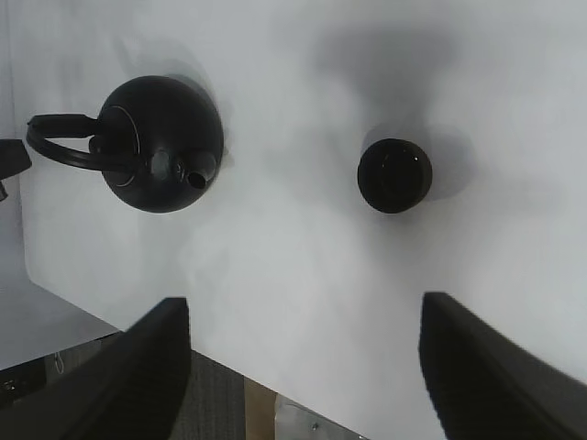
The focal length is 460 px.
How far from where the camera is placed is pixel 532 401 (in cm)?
7.0

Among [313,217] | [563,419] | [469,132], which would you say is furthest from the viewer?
[313,217]

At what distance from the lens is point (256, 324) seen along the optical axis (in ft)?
1.397

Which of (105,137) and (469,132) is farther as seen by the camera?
(105,137)

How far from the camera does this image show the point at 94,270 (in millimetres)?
587

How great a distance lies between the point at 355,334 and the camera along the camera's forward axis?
1.195ft

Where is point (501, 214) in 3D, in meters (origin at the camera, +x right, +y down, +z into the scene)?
(0.133, 0.007, 0.297)

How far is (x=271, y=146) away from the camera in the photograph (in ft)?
1.339

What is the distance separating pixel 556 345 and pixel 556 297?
0.096 feet

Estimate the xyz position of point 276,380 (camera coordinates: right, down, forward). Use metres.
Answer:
(-0.015, 0.159, 0.414)

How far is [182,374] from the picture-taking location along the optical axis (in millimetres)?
112

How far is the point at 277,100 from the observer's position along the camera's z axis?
402 millimetres

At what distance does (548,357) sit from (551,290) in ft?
0.137

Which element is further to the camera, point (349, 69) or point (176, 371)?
point (349, 69)

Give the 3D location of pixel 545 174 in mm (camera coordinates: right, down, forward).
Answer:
(153, -18, 281)

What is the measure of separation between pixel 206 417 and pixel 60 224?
1.171 metres

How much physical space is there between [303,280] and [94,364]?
312mm

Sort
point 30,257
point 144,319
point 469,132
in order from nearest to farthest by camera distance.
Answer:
point 144,319 → point 469,132 → point 30,257

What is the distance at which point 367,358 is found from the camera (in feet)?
1.178

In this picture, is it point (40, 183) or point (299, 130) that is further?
point (40, 183)

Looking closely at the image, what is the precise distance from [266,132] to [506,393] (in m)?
0.354

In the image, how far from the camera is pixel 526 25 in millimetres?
284

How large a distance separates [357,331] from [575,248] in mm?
164
